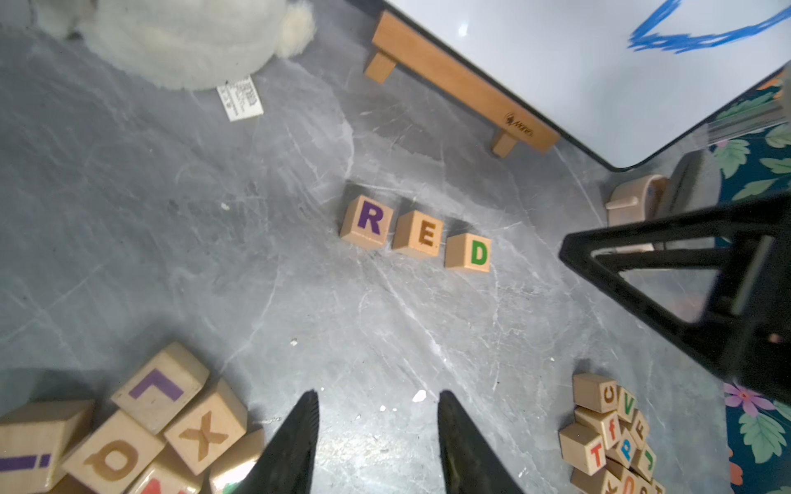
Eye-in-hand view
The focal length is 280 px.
The remaining forward travel before the fingers are even with the wooden stand at (x=399, y=42) is 19 cm.
Compared with the jaws, the wooden stand at (x=399, y=42) is off to the right.
